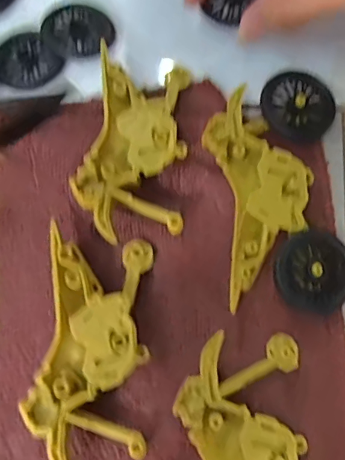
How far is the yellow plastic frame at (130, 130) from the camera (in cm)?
22.7
